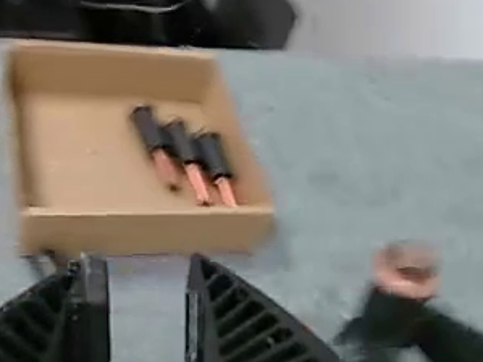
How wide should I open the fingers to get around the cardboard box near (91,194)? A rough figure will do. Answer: Close to 16 centimetres.
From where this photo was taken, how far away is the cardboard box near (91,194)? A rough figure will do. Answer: 47 centimetres from the camera.
